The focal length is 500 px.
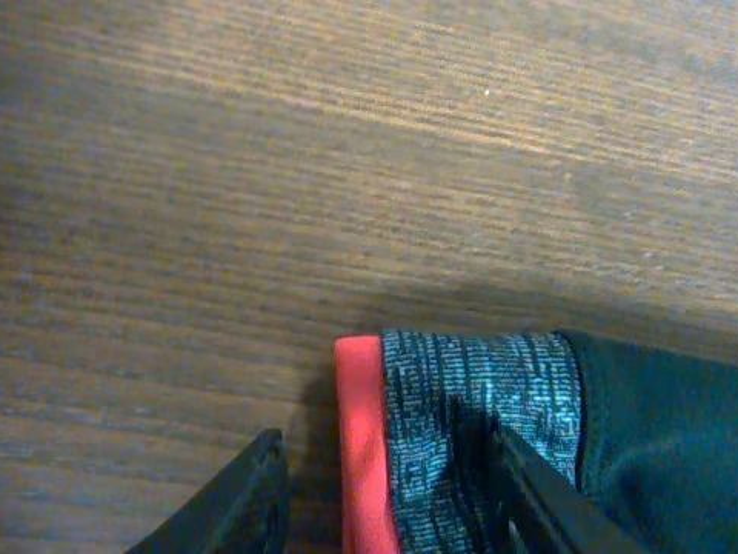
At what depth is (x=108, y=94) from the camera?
4.66 inches

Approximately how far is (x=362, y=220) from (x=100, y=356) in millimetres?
62

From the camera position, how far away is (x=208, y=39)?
126mm

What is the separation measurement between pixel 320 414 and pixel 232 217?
0.157 feet

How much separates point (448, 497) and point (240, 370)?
0.049 m

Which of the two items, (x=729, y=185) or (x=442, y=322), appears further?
(x=729, y=185)

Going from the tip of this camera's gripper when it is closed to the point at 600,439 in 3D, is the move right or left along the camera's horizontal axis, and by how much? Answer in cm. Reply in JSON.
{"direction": "right", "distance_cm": 4.5}

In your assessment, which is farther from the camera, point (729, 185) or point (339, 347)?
point (729, 185)

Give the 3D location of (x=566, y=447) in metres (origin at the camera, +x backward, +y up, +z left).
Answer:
(-0.100, -0.035, -0.041)

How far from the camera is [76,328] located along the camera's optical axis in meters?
0.104

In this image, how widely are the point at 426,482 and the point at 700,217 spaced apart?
0.340 feet

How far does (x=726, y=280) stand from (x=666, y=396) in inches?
1.62

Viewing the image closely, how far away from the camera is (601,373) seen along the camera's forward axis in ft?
0.343

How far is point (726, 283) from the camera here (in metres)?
0.127

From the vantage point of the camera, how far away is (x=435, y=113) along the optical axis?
0.129 meters

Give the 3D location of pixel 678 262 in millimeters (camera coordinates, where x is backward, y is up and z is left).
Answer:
(-127, 4, -81)

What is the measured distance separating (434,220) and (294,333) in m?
0.043

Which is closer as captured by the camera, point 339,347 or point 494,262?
point 339,347

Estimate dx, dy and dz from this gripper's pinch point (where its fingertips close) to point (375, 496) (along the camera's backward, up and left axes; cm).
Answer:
(0.2, -0.7, 0.2)

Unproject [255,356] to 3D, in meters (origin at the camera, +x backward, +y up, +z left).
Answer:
(-0.107, -0.017, 0.024)

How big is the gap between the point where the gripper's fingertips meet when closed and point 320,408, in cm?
1.8

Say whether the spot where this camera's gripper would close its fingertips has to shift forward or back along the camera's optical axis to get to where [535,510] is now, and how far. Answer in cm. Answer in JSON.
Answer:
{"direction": "back", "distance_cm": 3.0}

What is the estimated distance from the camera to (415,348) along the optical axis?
0.318 feet

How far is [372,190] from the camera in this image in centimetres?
12.1

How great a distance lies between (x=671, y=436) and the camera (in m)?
0.108
